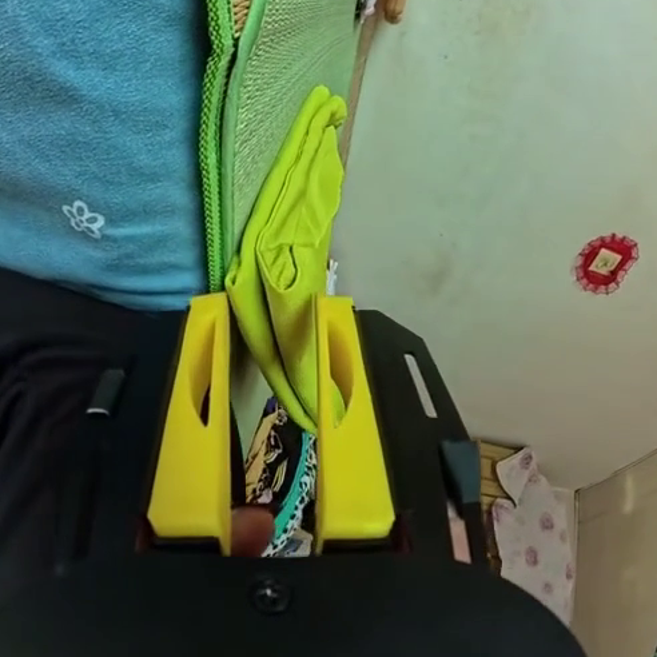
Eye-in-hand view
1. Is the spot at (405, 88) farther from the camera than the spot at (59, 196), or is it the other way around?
Probably the spot at (405, 88).
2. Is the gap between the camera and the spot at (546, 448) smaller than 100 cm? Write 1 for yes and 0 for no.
0
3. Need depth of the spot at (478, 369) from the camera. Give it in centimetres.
Close to 196.8 cm.
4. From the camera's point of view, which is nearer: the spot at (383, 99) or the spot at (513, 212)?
Looks like the spot at (383, 99).
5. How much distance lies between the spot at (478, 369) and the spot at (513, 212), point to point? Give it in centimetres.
Looks like 94.2 cm.
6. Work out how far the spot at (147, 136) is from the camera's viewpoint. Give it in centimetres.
The depth is 13.6 cm.
